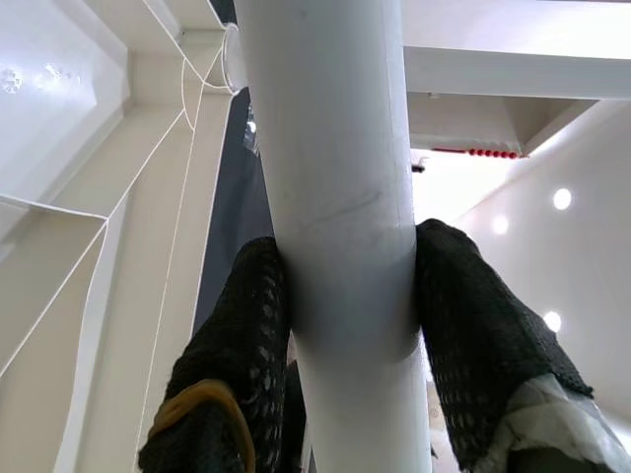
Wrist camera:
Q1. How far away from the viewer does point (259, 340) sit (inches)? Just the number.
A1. 2.6

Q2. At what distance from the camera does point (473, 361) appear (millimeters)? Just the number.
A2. 61

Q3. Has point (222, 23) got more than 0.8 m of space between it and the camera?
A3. No.

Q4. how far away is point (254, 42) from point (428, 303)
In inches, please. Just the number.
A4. 2.4

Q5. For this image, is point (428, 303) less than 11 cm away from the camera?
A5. Yes.

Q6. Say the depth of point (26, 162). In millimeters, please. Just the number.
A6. 200

